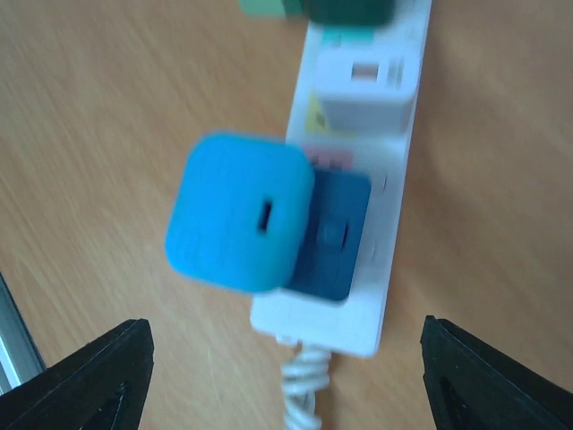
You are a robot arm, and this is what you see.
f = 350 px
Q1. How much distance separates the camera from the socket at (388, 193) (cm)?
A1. ~21.0 cm

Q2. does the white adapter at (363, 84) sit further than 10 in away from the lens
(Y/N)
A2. N

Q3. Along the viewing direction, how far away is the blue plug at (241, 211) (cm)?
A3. ~14.6 cm

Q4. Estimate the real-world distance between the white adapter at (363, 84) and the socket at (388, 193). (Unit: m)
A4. ~0.069 m

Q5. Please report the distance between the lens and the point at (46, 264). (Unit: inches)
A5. ~11.3 in

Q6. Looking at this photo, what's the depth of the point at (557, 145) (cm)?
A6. ~22.3 cm

